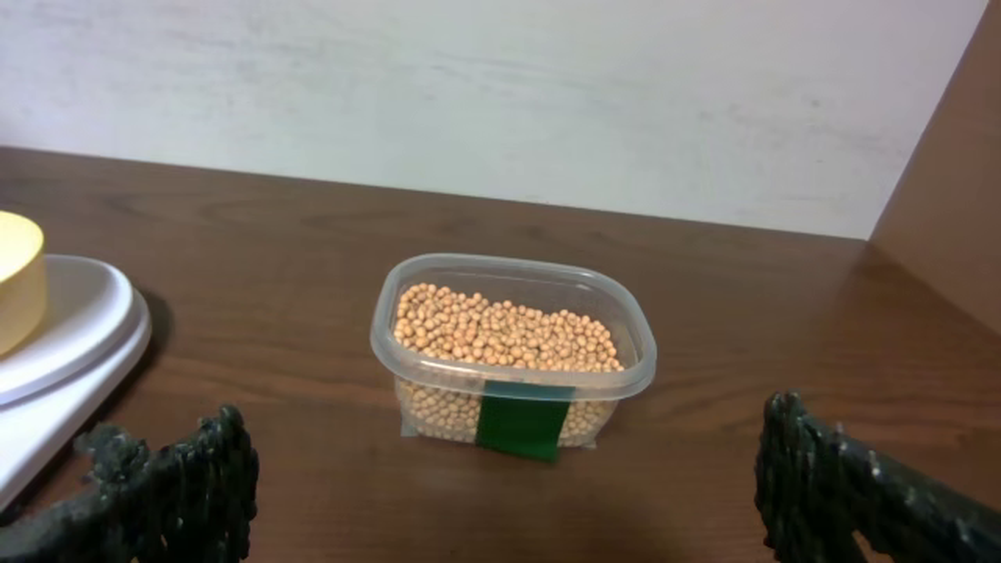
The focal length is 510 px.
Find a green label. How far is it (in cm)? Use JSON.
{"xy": [520, 427], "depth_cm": 27.7}
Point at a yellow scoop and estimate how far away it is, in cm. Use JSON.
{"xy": [22, 263], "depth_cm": 25.7}
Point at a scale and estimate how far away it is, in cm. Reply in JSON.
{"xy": [64, 368], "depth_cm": 26.7}
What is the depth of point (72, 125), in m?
0.556
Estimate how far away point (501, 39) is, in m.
0.525
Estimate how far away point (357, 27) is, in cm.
51.5
